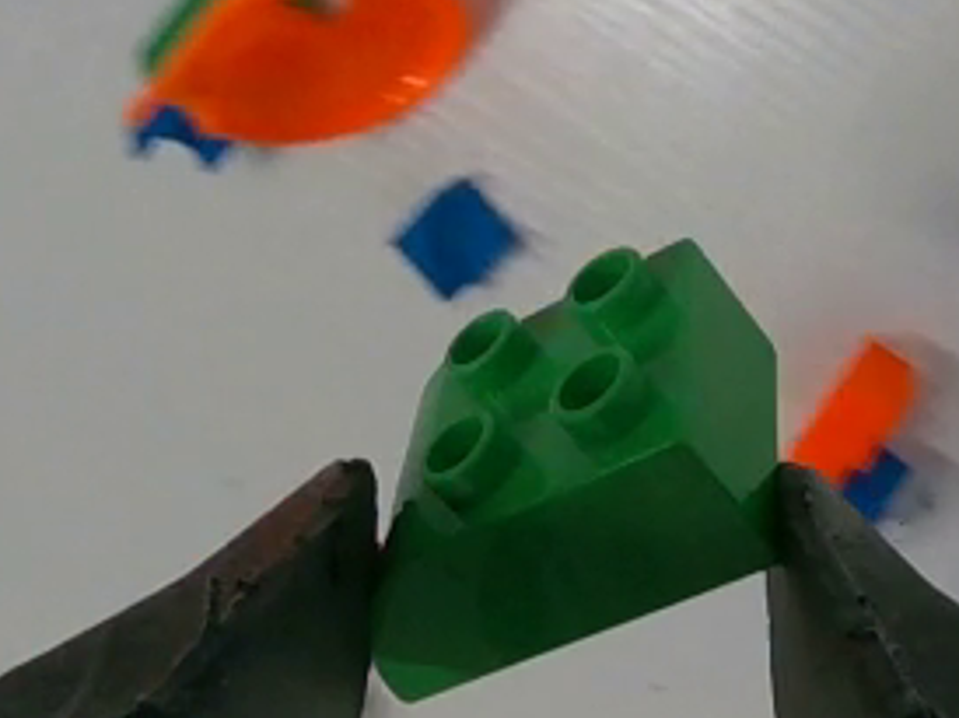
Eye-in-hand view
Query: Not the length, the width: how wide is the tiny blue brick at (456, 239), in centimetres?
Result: 1.8 centimetres.
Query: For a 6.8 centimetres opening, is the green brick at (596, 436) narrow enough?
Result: Yes.
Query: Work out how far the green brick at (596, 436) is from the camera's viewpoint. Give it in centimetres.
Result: 12.9 centimetres.
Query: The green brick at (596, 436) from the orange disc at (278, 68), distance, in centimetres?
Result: 12.9 centimetres.
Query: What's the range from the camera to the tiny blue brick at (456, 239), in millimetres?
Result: 246 millimetres.
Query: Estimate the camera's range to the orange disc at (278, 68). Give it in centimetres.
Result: 23.3 centimetres.
